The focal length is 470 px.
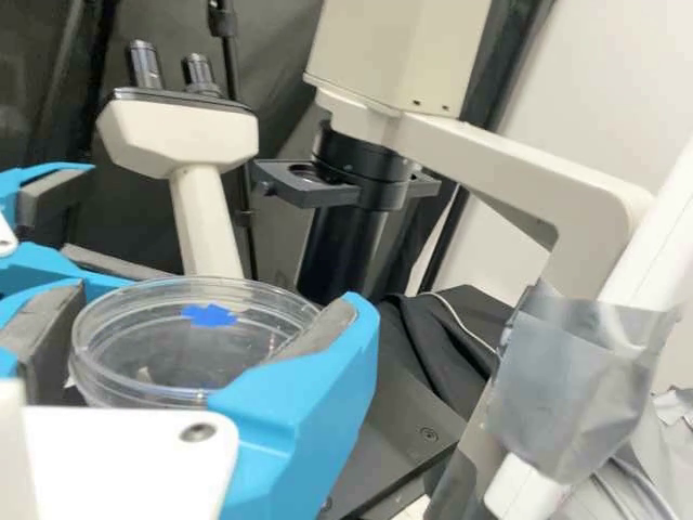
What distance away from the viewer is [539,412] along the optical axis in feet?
0.57

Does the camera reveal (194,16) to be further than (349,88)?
Yes

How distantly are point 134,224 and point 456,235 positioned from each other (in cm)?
66.5

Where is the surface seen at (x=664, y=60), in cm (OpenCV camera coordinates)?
(51.7, -33.0, 78.7)

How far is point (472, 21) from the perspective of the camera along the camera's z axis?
9.31 inches

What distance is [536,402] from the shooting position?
0.575ft

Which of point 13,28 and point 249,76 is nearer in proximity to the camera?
point 13,28

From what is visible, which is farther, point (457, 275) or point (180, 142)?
point (457, 275)

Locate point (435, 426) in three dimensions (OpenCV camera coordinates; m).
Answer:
(0.062, 0.121, 0.344)

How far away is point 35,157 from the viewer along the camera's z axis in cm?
48.5

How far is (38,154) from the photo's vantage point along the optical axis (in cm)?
48.6

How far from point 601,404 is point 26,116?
2.440ft

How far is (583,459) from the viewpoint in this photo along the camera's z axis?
0.17 metres

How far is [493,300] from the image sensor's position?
997 millimetres

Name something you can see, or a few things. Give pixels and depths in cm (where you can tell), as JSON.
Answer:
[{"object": "microscope", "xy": [531, 179], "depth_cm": 19.3}, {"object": "dish", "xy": [142, 363]}, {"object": "stage", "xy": [395, 434], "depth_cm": 32.6}]

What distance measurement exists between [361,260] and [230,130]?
221 mm

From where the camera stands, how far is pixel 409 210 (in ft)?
3.32

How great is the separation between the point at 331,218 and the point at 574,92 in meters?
0.80
